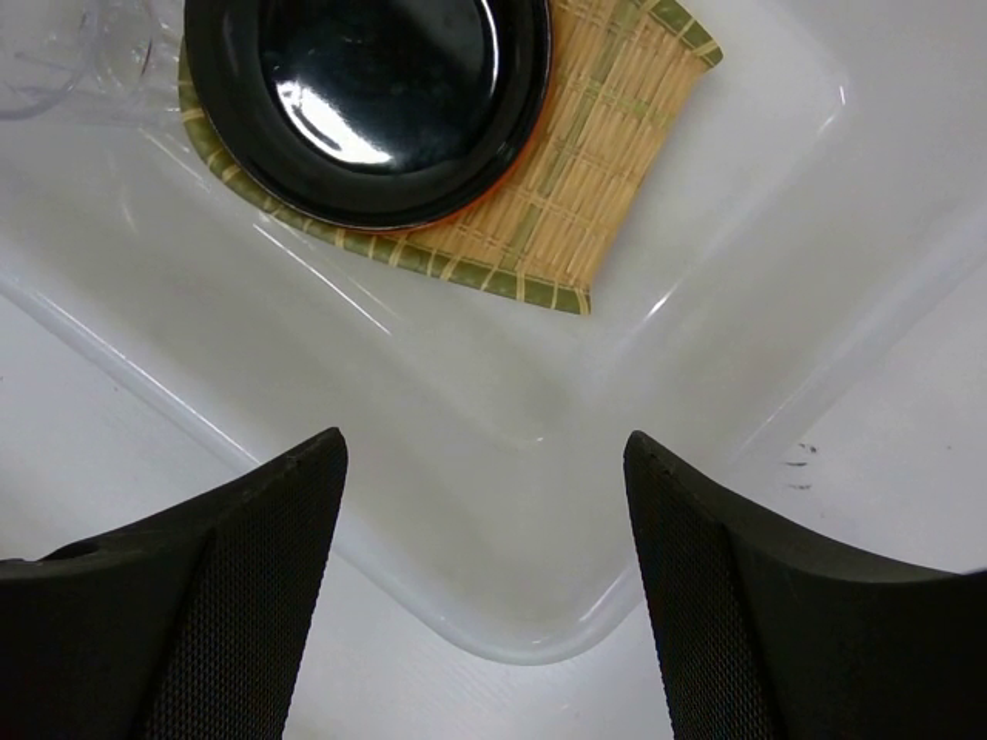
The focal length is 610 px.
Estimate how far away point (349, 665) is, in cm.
37.1
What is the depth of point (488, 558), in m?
0.229
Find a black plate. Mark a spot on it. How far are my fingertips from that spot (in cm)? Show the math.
Where the fingertips would meet: pixel (483, 443), depth ~ 14.9 cm
Black plate: pixel (378, 114), depth ~ 25.6 cm
Forward = object depth - fingertip depth = 25.6 - 14.9 = 10.7 cm
Right of the fingertips ~ -4.9 cm
Down from the fingertips ~ -12.5 cm
Straight-line distance = sqrt(forward**2 + right**2 + down**2) = sqrt(10.7**2 + (-4.9)**2 + (-12.5)**2) = 17.2 cm
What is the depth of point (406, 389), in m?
0.315
